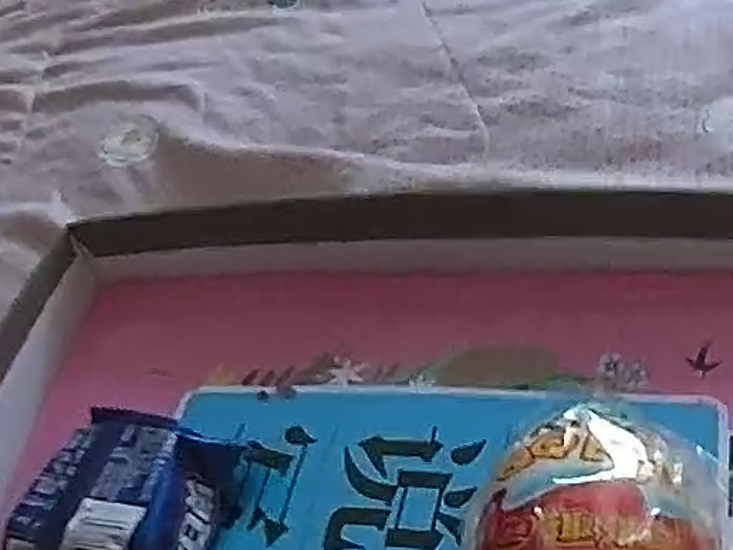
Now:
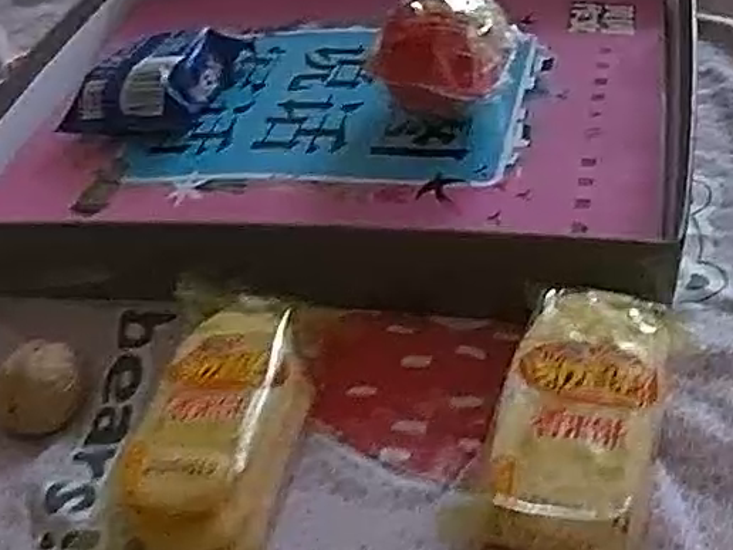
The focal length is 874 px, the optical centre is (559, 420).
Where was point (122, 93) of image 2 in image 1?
out of view
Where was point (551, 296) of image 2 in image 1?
out of view
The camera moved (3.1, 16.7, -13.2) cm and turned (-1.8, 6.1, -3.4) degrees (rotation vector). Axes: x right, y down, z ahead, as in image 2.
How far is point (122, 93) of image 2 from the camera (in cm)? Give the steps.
Same point in image 1: out of view, so can't triangulate
Depth ≈ 31.9 cm
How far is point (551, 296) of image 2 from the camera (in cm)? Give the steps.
Same point in image 1: out of view, so can't triangulate
Depth ≈ 24.5 cm
